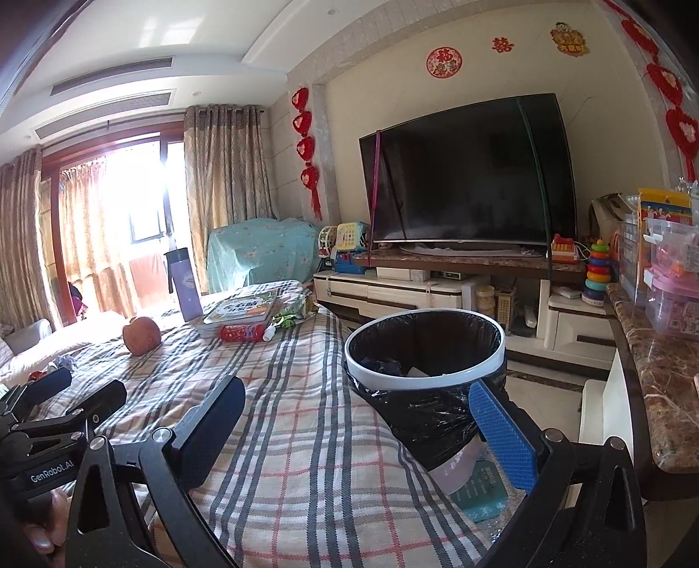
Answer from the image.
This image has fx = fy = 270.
the surface at (x=432, y=326) depth ... 41.2 cm
deeper object, the surface at (x=506, y=332) vs the surface at (x=271, y=400) ... The surface at (x=506, y=332)
3D distance between the surface at (x=345, y=425) and the surface at (x=412, y=120) ... 152.2 cm
